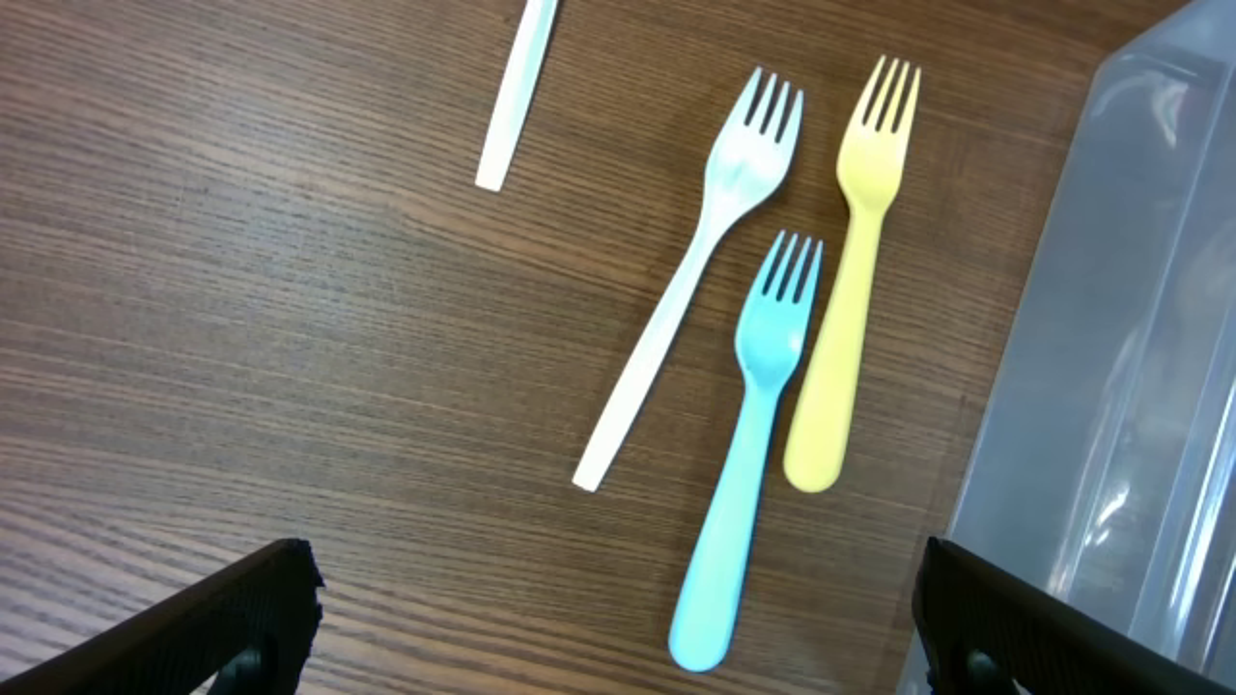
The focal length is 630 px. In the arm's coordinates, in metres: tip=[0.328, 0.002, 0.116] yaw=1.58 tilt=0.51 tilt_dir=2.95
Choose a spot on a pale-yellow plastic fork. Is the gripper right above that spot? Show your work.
Pale-yellow plastic fork: pixel (877, 134)
Where the gripper would land: (576, 457)
Offset right in the picture ~ 0.110 m
Offset up in the picture ~ 0.120 m
Picture right, in the arm's axes = (cos(yaw), sin(yaw)) = (cos(1.58), sin(1.58)) = (-0.009, 1.000)
Picture up, in the arm's axes = (-sin(yaw), cos(yaw)) = (-1.000, -0.009)
Move = offset right * picture right + offset up * picture up = 0.110 * (-0.009, 1.000) + 0.120 * (-1.000, -0.009) = (-0.121, 0.109) m
Goal = tip + move = (0.328, 0.002) + (-0.121, 0.109) = (0.207, 0.111) m
Distance to move = sqrt((-0.121)**2 + 0.109**2) = 0.163 m
Lined up (within 0.02 m)? 0.163 >= 0.02, so no
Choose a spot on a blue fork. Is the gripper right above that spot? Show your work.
Blue fork: pixel (775, 319)
Where the gripper would land: (576, 457)
Offset right in the picture ~ 0.071 m
Offset up in the picture ~ 0.050 m
Picture right, in the arm's axes = (cos(yaw), sin(yaw)) = (cos(1.58), sin(1.58)) = (-0.009, 1.000)
Picture up, in the arm's axes = (-sin(yaw), cos(yaw)) = (-1.000, -0.009)
Move = offset right * picture right + offset up * picture up = 0.071 * (-0.009, 1.000) + 0.050 * (-1.000, -0.009) = (-0.051, 0.071) m
Goal = tip + move = (0.328, 0.002) + (-0.051, 0.071) = (0.277, 0.073) m
Distance to move = sqrt((-0.051)**2 + 0.071**2) = 0.087 m
Lined up (within 0.02 m)? 0.087 >= 0.02, so no
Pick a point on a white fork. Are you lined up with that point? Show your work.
White fork: pixel (754, 147)
Where the gripper would land: (576, 457)
Offset right in the picture ~ 0.060 m
Offset up in the picture ~ 0.109 m
Picture right, in the arm's axes = (cos(yaw), sin(yaw)) = (cos(1.58), sin(1.58)) = (-0.009, 1.000)
Picture up, in the arm's axes = (-sin(yaw), cos(yaw)) = (-1.000, -0.009)
Move = offset right * picture right + offset up * picture up = 0.060 * (-0.009, 1.000) + 0.109 * (-1.000, -0.009) = (-0.110, 0.059) m
Goal = tip + move = (0.328, 0.002) + (-0.110, 0.059) = (0.218, 0.061) m
Distance to move = sqrt((-0.110)**2 + 0.059**2) = 0.125 m
Lined up (within 0.02 m)? 0.125 >= 0.02, so no
